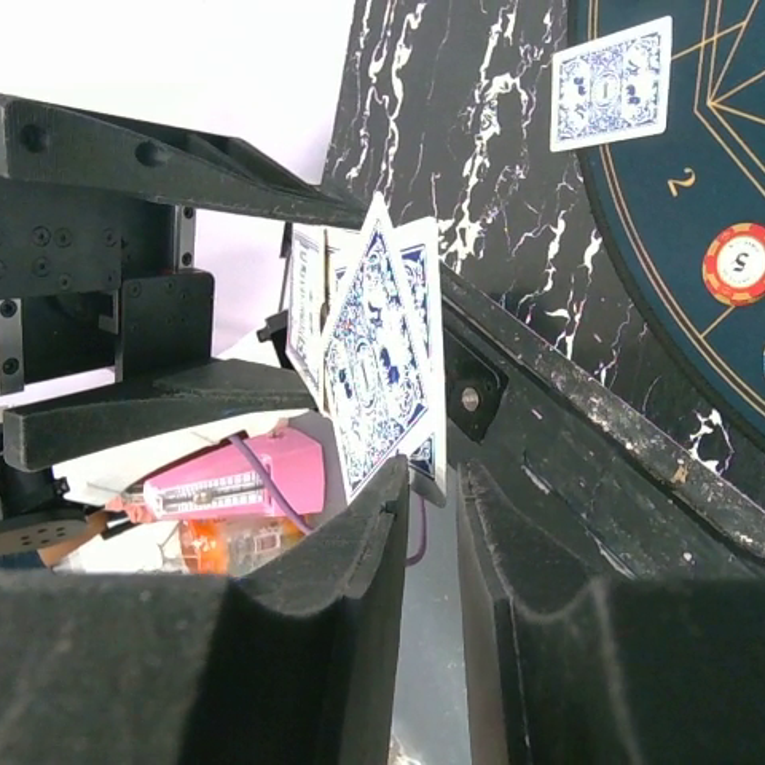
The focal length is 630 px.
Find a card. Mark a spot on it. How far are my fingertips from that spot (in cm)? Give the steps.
Where the fingertips would meet: at (431, 472), depth ≈ 14.9 cm
Card: at (612, 80), depth ≈ 38.5 cm
Forward = object depth − fingertip depth = 38.5 − 14.9 = 23.6 cm
Right of the fingertips ≈ 11.0 cm
Down from the fingertips ≈ -21.1 cm
Straight-line distance = √(forward² + right² + down²) = √(23.6² + 11.0² + (-21.1)²) = 33.5 cm
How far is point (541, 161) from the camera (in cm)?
44.6
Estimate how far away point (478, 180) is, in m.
0.501
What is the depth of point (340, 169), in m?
0.669
